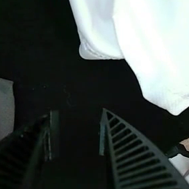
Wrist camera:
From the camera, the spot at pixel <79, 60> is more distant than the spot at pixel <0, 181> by 10.4 centimetres.
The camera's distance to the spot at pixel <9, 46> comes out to 17.9 centimetres.
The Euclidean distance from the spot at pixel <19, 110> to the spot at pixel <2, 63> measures 3.6 centimetres.
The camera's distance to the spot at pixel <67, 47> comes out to 18.5 centimetres.
